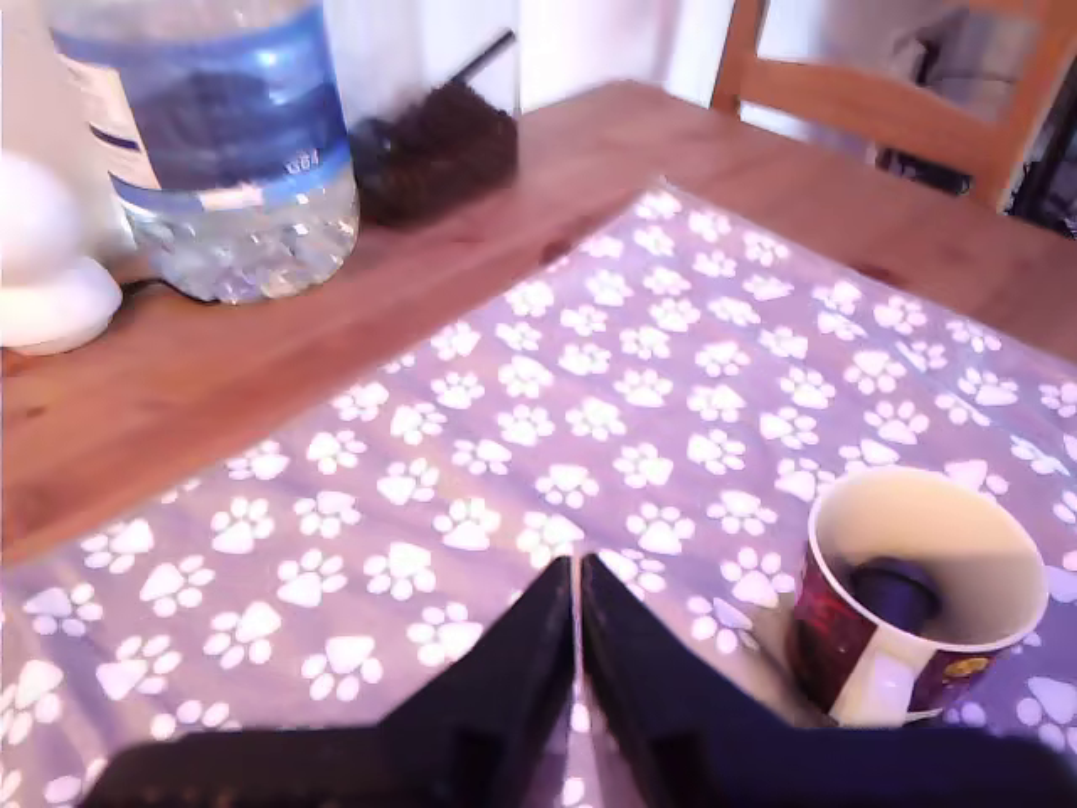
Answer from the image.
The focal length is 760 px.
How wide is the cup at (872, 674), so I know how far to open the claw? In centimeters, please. 10.2
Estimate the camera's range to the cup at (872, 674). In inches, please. 10.3
